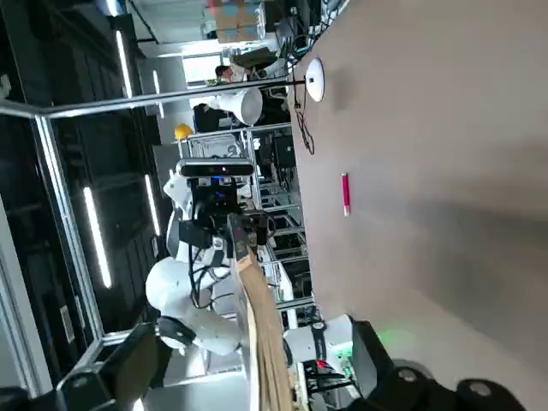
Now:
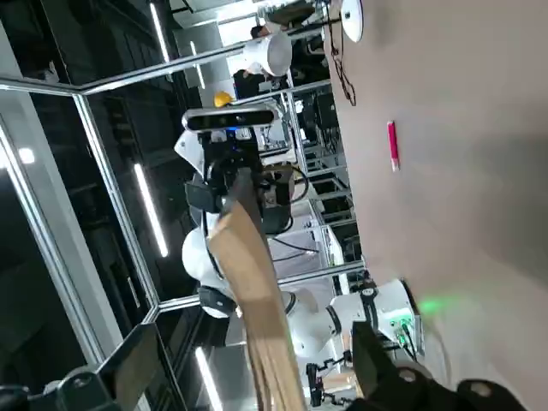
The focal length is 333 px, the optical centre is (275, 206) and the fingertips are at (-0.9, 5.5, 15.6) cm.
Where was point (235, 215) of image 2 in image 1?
[251, 256]
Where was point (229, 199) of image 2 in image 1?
[239, 242]
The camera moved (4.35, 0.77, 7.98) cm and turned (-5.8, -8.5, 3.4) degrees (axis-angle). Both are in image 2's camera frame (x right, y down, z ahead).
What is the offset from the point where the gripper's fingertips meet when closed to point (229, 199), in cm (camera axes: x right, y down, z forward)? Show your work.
In image 1: (239, 242)
Lens distortion: small
With the camera's turn undone = (239, 242) rotated by (5.8, 8.5, -3.4) degrees = (290, 209)
Parallax in x = 290 - 229 = 61 px
Pixels from centre = 290 - 275 = 15 px
Depth = (focal length * move right - pixels from centre * move ahead) / parallax = (333 * 4.35 - 15 * 7.98) / 61 = (1448.55 - 119.7) / 61 = 1328.85 / 61 = 21.8 cm
Right of the camera = (x - centre x) * depth / focal length = (229 - 275) * 21.8 / 333 = -3.0 cm
Down from the camera = (y - centre y) * depth / focal length = (199 - 206) * 21.8 / 333 = -0.5 cm
From the fingertips = (right, down, depth) - fingertips = (-3.0, -0.5, 21.8) - (-0.9, 5.5, 15.6) = (-2.1, -6.0, 6.2) cm
Between the fingers? no
